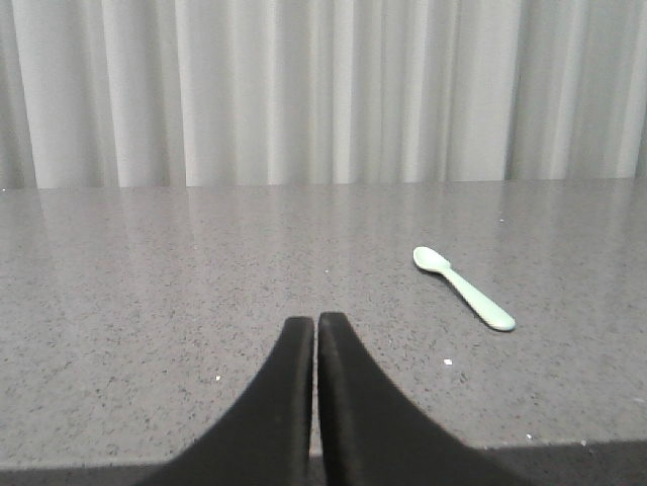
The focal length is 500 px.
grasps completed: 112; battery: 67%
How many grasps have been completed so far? 112 grasps
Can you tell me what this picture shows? A pale mint-green spoon lies on a speckled grey surface in front of a pleated whitish backdrop, with dark gripper fingers reaching in from the bottom.
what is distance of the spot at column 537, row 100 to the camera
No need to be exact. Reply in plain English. Its depth is about 90 cm.
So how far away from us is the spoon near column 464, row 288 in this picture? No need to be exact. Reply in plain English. Roughly 45 cm from the viewpoint.
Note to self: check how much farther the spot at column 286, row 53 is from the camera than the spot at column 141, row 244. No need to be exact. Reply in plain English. My estimate is 24 cm.
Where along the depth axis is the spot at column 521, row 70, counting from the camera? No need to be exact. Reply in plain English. Around 88 cm.
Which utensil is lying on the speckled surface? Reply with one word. Spoon
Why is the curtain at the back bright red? It isn't red; the backdrop is a pale whitish grey.
